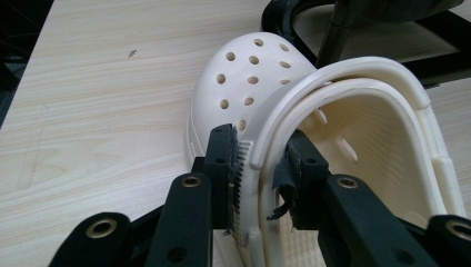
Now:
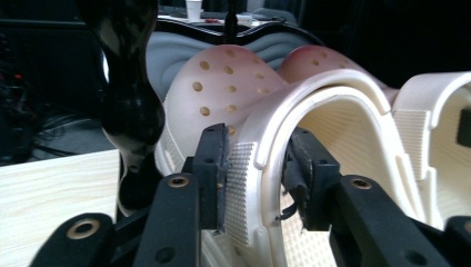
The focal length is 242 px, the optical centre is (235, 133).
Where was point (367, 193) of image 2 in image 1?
on the gripper
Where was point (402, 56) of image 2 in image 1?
out of view
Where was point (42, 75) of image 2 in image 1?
out of view
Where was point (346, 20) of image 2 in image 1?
out of view
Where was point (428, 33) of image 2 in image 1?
out of view
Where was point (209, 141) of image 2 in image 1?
on the gripper
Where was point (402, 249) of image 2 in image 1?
on the gripper
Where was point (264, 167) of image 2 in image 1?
moved
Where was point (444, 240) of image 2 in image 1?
on the gripper
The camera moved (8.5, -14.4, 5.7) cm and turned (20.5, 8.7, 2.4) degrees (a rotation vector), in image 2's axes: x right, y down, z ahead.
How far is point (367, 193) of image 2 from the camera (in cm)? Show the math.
In image 1: it moves with the camera, so can't triangulate
Depth: about 6.6 cm
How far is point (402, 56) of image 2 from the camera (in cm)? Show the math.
In image 1: out of view, so can't triangulate
Depth: about 106.9 cm
